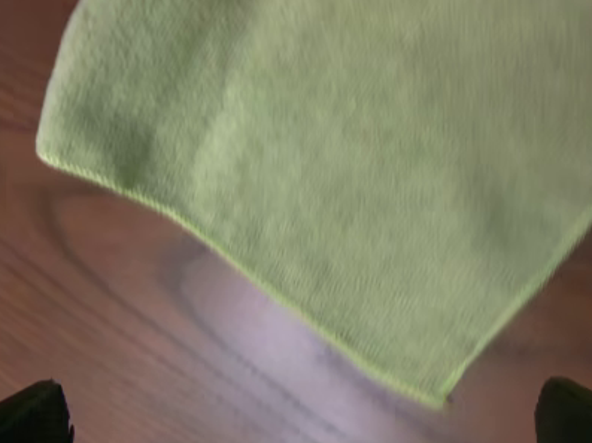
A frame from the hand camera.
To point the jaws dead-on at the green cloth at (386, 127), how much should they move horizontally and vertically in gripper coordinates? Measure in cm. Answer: right by 3.5, up by 3.2
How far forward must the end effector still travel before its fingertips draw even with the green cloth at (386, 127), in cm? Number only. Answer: 12.0
